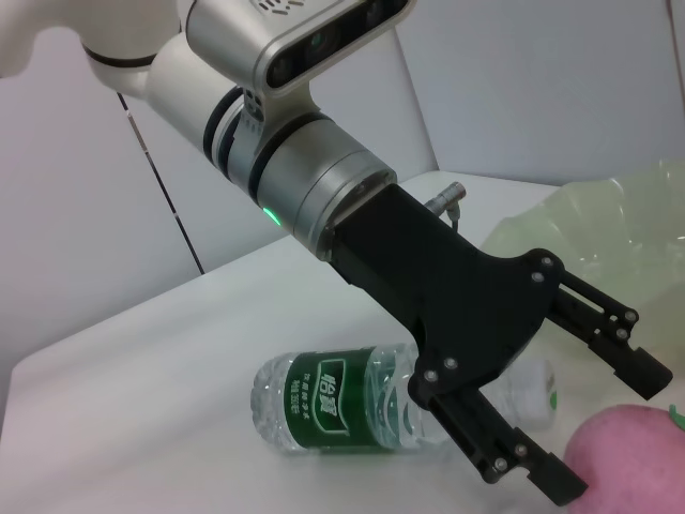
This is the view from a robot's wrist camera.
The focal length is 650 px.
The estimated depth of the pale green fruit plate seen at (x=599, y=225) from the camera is 51.1 cm.
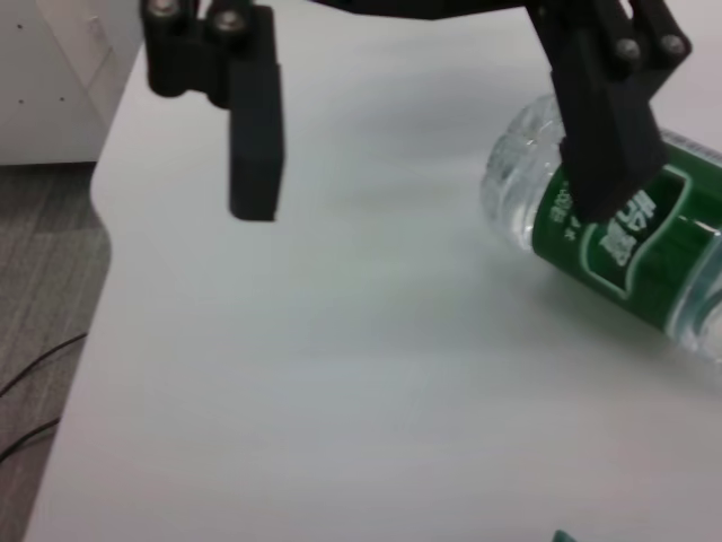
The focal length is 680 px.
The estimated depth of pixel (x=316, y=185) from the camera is 31.9 cm.
